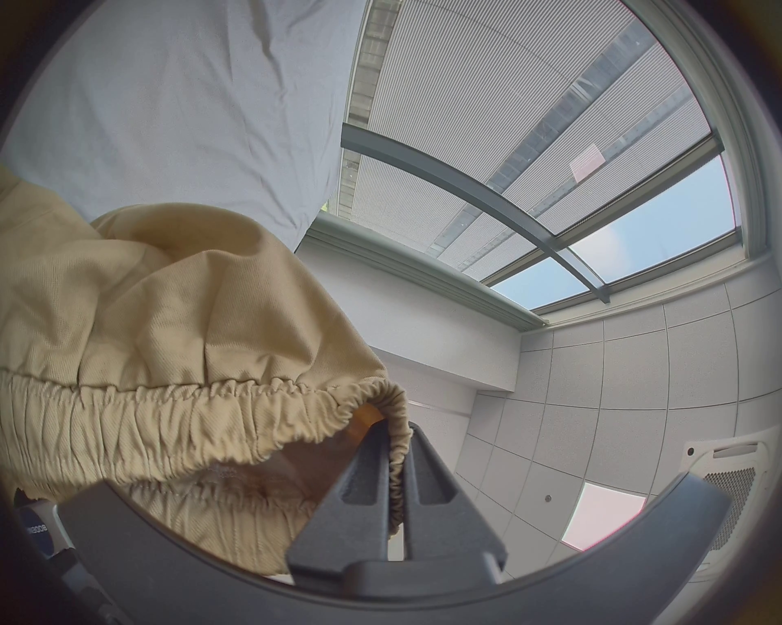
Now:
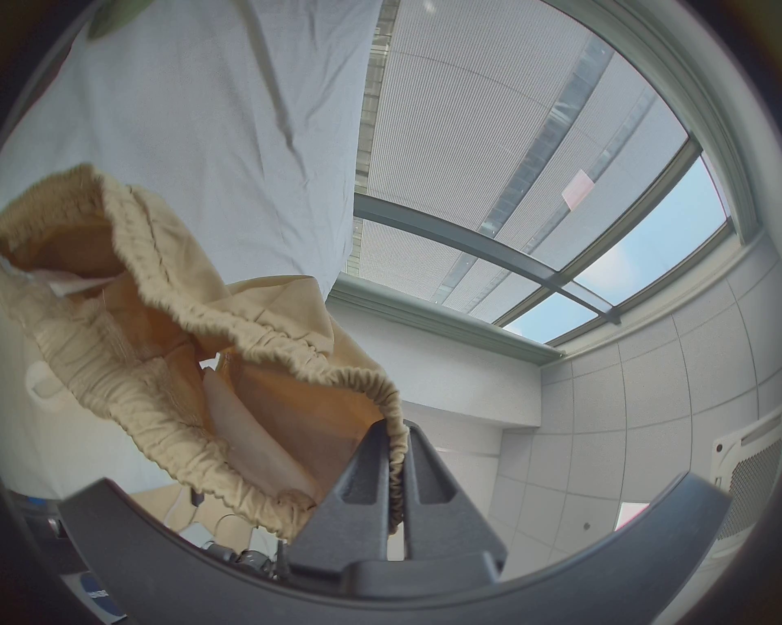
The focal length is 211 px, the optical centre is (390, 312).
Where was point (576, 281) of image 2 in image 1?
[571, 249]
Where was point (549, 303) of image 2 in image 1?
[541, 267]
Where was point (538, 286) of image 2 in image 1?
[533, 247]
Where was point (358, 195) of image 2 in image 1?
[353, 127]
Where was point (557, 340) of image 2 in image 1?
[543, 309]
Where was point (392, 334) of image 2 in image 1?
[374, 281]
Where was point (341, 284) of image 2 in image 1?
[321, 224]
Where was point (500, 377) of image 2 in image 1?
[480, 337]
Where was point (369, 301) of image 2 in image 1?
[353, 244]
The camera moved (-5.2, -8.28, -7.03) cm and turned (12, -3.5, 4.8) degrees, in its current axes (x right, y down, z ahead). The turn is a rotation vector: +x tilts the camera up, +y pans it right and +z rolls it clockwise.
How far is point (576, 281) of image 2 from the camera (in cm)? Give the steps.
In image 1: (571, 249)
Lens distortion: too large to triangulate
Depth ≈ 140.7 cm
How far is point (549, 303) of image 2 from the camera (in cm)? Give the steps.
In image 1: (541, 267)
Lens distortion: too large to triangulate
Depth ≈ 164.9 cm
